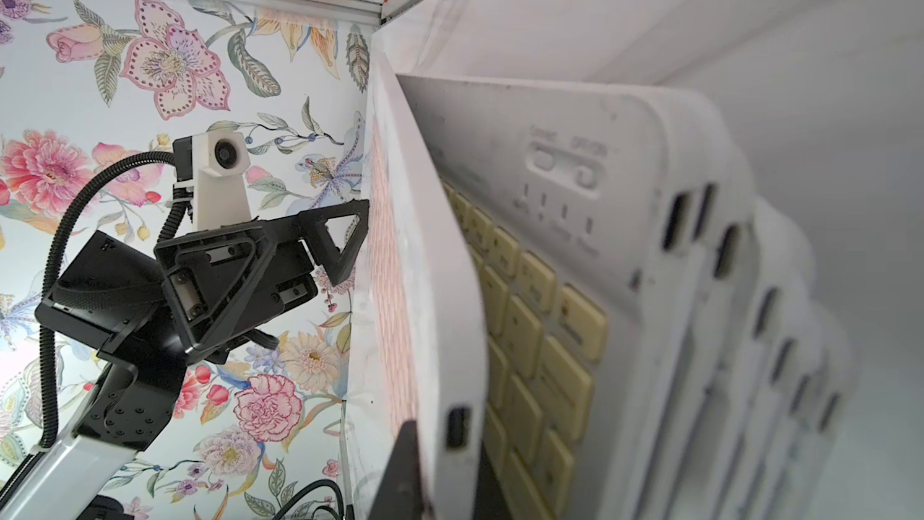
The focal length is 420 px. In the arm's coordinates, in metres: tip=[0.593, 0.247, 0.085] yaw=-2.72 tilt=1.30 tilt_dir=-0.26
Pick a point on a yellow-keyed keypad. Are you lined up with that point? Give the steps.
Yellow-keyed keypad: pixel (530, 345)
Spot straight below the gripper: (514, 439)
Error right in the image ≈ 0.010 m
Error up in the image ≈ 0.022 m
Image right, in the arm's axes = (cos(yaw), sin(yaw)) = (cos(-2.72), sin(-2.72)) = (-0.912, -0.409)
Image up, in the arm's axes = (-sin(yaw), cos(yaw)) = (0.409, -0.912)
Move = error right × image right + error up × image up = 0.010 × (-0.912, -0.409) + 0.022 × (0.409, -0.912) = (0.000, -0.024) m
Target = tip + move = (0.593, 0.247) + (0.000, -0.024) = (0.593, 0.223) m
Distance to move = √(0.000² + (-0.024)²) = 0.024 m
Lined up (within 0.02 m)? 0.024 ≥ 0.02, so no
